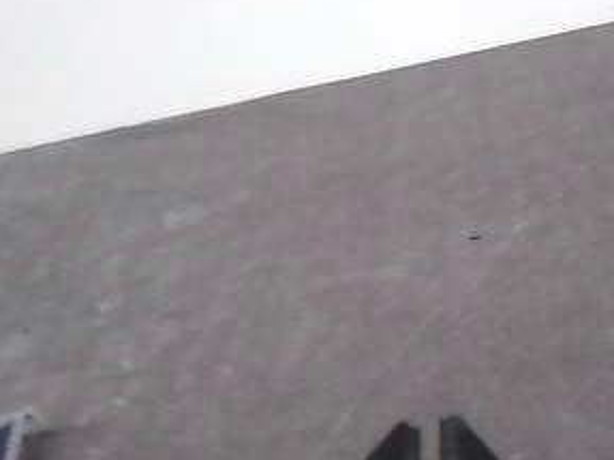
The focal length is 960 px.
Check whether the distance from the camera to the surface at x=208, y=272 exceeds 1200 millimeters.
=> No
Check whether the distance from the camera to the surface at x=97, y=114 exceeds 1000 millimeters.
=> No
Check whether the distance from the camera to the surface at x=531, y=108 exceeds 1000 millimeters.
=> No
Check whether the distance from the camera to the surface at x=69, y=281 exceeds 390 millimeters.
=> Yes
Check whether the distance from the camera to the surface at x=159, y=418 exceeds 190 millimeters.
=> Yes
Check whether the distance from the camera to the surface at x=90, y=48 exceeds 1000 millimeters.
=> No
